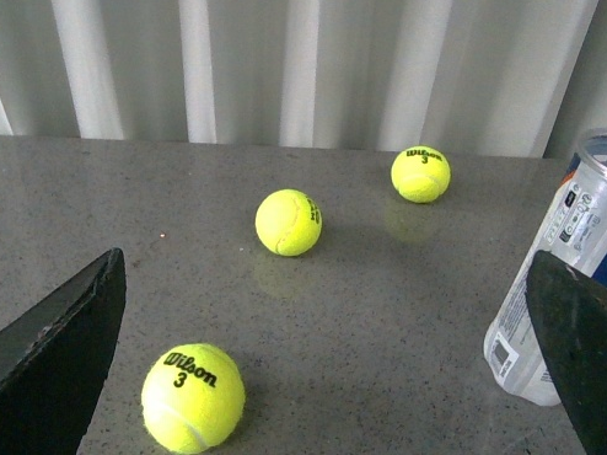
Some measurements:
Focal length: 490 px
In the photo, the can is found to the right of the gripper.
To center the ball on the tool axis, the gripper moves 62mm to the left and 211mm down.
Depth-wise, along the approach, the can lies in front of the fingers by 152mm.
